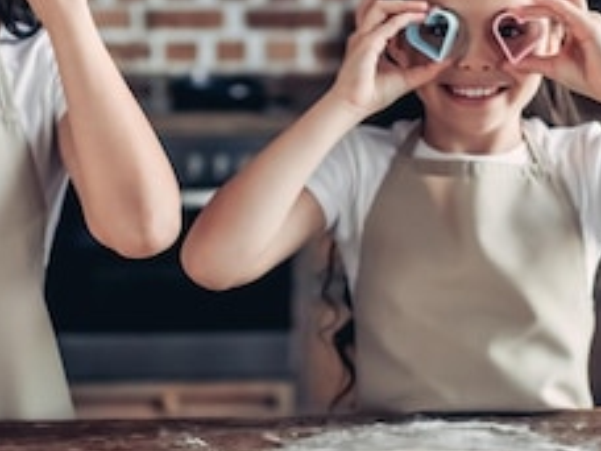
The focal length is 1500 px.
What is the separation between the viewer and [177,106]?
11.7ft

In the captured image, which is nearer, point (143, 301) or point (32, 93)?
point (32, 93)

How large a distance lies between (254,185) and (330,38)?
223 centimetres

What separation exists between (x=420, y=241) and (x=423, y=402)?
7.9 inches

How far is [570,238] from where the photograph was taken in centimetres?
185

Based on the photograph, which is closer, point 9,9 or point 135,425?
point 135,425

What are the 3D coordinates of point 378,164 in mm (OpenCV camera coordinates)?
(97, -76, 1879)

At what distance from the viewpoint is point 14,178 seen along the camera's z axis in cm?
178

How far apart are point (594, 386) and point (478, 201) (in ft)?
5.71

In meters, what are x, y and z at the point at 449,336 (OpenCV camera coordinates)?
(0.18, 0.13, 1.82)

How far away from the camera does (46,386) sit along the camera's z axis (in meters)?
1.81

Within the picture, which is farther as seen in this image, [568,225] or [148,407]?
[148,407]

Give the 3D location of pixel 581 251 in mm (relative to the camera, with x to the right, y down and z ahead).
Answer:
(345, 32, 1855)

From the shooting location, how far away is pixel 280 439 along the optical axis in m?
1.51

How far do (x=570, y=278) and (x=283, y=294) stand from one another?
61.2 inches

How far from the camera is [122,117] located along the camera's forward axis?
5.39 feet

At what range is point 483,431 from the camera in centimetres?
154

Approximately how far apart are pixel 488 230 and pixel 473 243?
25 millimetres

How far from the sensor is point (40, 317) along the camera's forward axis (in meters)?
1.80

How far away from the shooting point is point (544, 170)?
1.87m

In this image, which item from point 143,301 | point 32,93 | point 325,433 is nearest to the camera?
point 325,433

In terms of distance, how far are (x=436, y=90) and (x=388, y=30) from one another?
214mm

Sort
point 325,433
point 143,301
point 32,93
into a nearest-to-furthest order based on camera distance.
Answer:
1. point 325,433
2. point 32,93
3. point 143,301
